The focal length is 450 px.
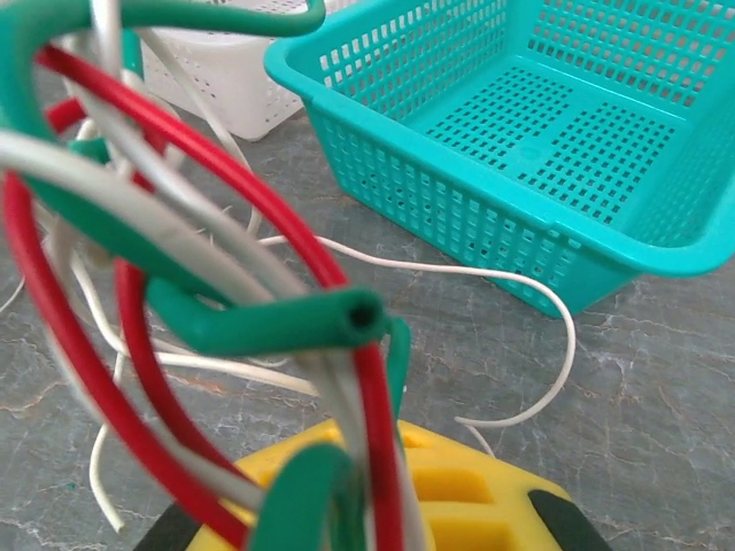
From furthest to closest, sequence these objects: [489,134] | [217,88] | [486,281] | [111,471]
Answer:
[489,134], [217,88], [486,281], [111,471]

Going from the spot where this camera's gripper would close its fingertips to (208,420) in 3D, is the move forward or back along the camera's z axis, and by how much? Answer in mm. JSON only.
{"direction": "forward", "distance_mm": 142}

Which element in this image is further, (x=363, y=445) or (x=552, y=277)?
(x=552, y=277)

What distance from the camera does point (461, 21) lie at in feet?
1.286

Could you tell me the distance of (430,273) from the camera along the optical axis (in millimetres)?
299

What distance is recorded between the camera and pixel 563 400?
0.248 meters

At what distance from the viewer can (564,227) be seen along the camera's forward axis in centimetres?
18.5

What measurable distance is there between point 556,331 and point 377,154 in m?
0.153

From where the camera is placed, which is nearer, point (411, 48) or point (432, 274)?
point (432, 274)

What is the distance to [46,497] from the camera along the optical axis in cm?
21.1

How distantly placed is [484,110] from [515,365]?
25.8cm

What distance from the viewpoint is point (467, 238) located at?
0.265 m

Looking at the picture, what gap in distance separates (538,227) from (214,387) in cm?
18.9

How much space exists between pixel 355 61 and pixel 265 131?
101 mm

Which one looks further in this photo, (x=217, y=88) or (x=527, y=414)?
(x=217, y=88)

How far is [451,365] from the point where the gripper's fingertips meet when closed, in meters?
0.172

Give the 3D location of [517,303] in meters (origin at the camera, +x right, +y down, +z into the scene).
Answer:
(0.093, 0.020, 0.286)

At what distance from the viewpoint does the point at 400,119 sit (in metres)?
0.378

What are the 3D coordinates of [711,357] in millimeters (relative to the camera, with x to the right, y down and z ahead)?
(203, 51, 266)

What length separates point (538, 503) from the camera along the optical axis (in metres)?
0.060

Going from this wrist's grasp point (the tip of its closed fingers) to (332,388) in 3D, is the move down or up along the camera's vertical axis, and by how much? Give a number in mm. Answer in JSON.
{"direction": "up", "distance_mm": 19}

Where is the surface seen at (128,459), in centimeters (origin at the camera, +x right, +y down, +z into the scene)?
(-12.2, 9.4, 22.3)

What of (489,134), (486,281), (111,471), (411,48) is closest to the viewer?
(111,471)

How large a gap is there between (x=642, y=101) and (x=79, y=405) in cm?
51.1

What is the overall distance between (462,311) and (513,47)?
0.329 meters

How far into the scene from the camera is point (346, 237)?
317mm

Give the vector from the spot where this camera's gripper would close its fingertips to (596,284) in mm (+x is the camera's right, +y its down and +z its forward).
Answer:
(112, -29, 130)
